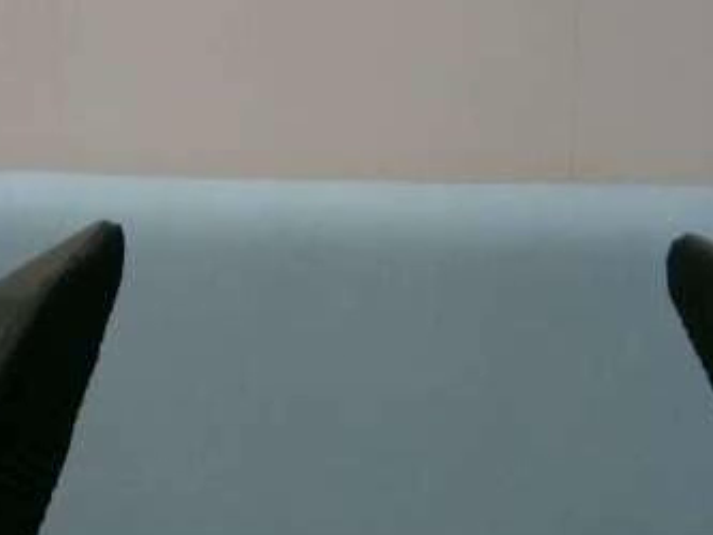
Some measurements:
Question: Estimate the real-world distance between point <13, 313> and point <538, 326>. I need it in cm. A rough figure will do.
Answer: Straight line: 29 cm.

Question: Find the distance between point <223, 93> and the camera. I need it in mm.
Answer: Point <223, 93> sits about 471 mm away.

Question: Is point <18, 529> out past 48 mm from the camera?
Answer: yes

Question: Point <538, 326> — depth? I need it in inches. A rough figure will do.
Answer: 14 in, roughly.

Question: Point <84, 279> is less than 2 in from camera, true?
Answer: no

